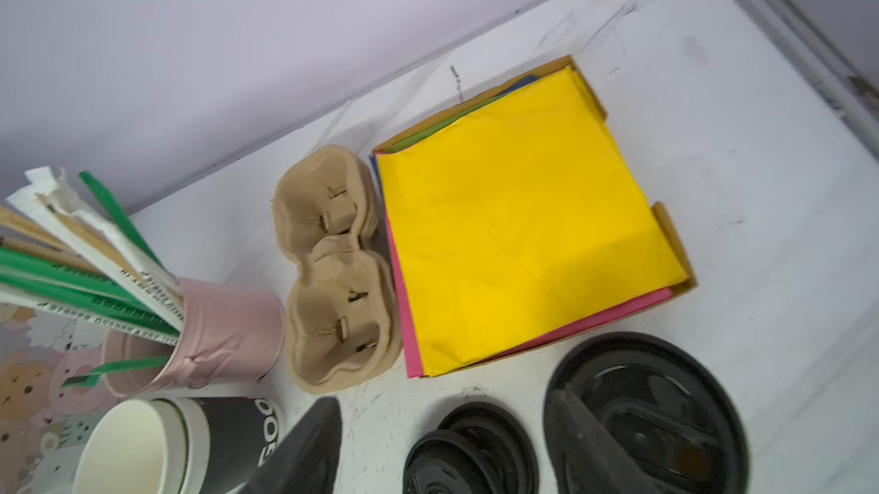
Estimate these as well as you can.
### If I push the black lid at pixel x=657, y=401 from its left side, will it move toward the centre or away from the centre of the photo?
Away from the centre.

### If the picture stays fixed, which way must the frame move to put the pink holder at pixel x=233, y=334 in the centre, right or left?
Left.

